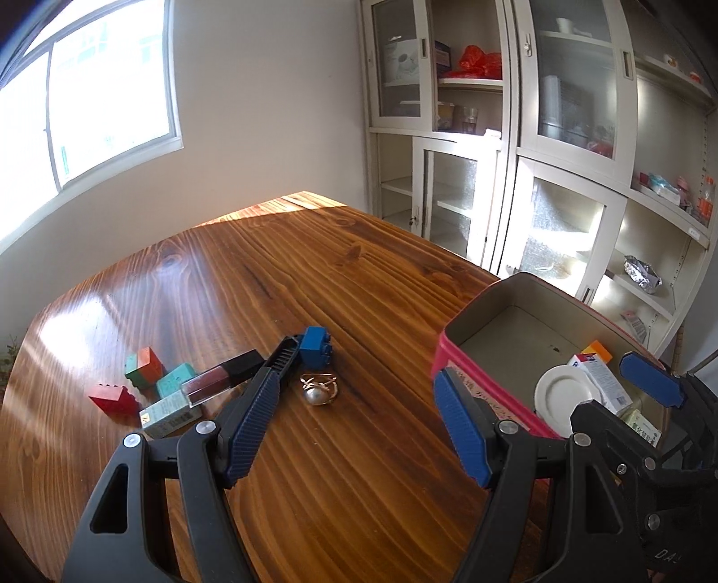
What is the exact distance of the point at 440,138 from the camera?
1.007 m

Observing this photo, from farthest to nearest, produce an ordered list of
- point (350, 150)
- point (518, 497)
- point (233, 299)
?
point (350, 150) > point (233, 299) > point (518, 497)

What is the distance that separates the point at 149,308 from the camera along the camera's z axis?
367 mm

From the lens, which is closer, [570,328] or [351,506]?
[351,506]

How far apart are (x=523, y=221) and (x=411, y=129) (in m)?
0.667

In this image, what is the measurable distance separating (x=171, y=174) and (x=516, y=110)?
1.382 m

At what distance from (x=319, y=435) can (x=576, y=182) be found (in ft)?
3.263

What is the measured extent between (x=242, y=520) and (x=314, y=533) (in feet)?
0.190

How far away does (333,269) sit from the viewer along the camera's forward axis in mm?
421

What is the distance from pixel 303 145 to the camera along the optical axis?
1.203 m

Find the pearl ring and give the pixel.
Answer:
[320, 389]

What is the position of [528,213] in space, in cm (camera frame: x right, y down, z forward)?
(65.3, -32.3, 84.5)

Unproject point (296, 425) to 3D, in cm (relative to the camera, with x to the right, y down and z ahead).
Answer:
(-5.1, 11.1, 22.1)

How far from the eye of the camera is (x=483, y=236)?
106.8cm

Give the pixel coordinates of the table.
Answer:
(313,278)

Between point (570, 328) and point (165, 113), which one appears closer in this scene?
point (570, 328)

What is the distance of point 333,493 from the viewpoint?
0.561 ft

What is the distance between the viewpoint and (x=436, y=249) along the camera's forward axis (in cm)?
46.1

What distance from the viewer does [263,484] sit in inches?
6.92
